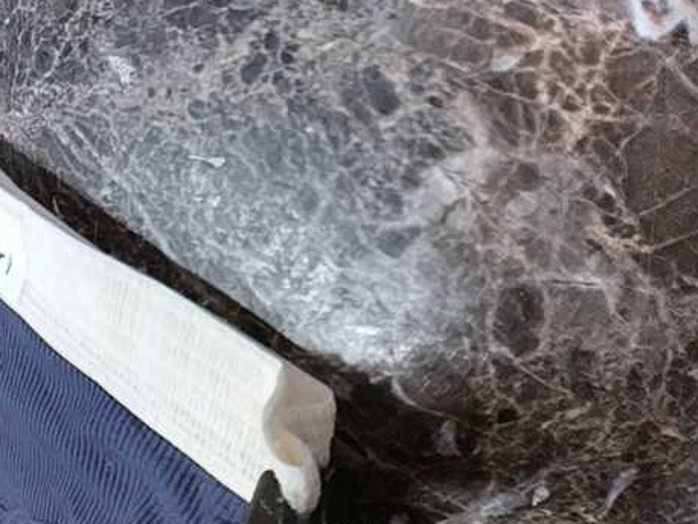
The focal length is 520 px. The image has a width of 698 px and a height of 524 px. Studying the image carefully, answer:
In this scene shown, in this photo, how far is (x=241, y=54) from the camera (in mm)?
82

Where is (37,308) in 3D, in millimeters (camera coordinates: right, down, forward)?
(-77, 12, 113)

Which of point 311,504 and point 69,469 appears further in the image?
point 69,469

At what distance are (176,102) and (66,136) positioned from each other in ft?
0.12

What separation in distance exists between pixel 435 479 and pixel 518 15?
0.07m

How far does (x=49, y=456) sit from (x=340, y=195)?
4.87 inches

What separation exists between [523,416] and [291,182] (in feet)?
0.17

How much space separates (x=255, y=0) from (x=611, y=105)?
58 millimetres

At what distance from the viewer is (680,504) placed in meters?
0.07

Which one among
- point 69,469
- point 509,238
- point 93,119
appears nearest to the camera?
point 509,238

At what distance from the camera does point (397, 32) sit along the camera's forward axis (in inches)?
2.79

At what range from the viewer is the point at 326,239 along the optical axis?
0.08 m

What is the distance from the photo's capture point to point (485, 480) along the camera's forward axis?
82 millimetres

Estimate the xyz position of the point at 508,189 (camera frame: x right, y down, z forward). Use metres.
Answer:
(0.022, -0.010, 0.070)

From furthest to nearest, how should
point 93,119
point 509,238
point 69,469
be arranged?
point 69,469 > point 93,119 > point 509,238

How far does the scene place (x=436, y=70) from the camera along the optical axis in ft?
0.23

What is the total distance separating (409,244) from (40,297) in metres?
0.09

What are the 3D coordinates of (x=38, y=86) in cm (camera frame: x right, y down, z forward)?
(-7.4, -4.3, 10.5)

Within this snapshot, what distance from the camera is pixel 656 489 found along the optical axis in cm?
7.0

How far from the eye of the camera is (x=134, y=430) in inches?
4.31

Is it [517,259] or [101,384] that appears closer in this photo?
[517,259]

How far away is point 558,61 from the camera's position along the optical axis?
0.207ft

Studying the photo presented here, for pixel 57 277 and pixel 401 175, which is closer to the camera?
pixel 401 175
